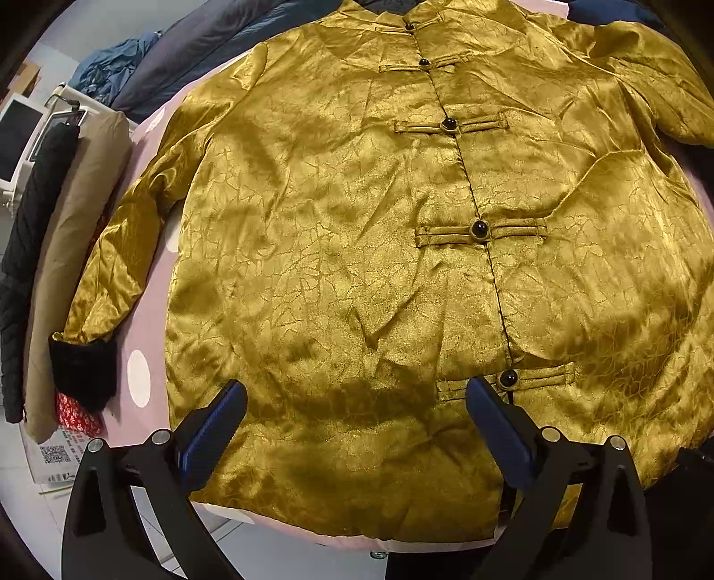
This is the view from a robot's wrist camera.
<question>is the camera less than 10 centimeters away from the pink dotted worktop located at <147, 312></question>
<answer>No.</answer>
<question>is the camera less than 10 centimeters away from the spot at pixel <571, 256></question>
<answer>No.</answer>
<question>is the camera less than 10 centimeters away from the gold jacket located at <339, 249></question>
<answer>No.</answer>
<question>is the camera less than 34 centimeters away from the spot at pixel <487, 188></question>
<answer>Yes.</answer>
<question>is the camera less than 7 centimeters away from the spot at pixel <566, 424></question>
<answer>No.</answer>
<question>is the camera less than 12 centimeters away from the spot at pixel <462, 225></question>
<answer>No.</answer>
